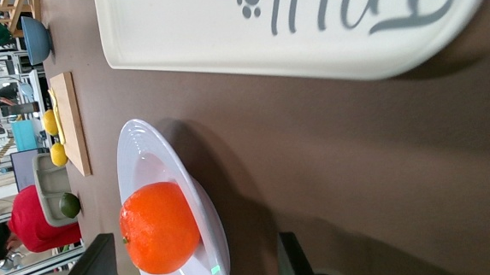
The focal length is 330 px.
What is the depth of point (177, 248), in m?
0.26
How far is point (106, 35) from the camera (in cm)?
38.2
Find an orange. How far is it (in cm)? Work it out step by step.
Location: (160, 231)
Edges: (141, 188), (175, 270)
Size in the image = √((175 − 141)² + (270 − 188)²) = 89 px
Actual size ≈ 7.2 cm
Distance from the camera = focal length × actual size / size in the image = 330 × 7.2 / 89 = 26.7 cm
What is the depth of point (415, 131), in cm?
11.7
